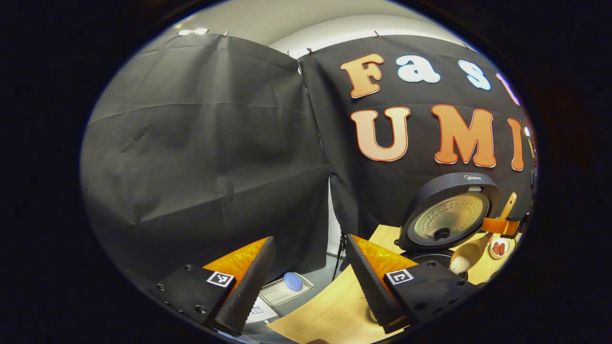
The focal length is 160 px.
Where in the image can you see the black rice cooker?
(449, 215)

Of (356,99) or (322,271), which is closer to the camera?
(356,99)

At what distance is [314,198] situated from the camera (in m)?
0.899

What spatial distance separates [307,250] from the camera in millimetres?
981

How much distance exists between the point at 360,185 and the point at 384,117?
496 mm

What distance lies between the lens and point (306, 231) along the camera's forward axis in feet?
2.940

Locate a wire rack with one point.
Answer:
[282,291]

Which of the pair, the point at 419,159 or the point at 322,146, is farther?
the point at 322,146

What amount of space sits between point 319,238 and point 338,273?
1.556ft

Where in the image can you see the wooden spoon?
(471,251)

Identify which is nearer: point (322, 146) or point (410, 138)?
point (410, 138)

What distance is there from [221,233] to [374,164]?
0.828 meters

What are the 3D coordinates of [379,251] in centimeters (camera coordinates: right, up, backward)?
(6.1, -7.3, -10.1)

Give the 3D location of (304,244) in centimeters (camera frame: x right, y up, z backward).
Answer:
(-1.2, -53.6, -91.4)

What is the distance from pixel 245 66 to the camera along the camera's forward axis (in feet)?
1.840

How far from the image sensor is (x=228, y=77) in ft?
1.607

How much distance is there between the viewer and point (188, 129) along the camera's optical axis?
0.381 metres

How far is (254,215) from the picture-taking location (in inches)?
22.33

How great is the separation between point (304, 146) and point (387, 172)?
1.612ft

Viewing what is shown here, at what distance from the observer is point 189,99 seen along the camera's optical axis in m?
0.366
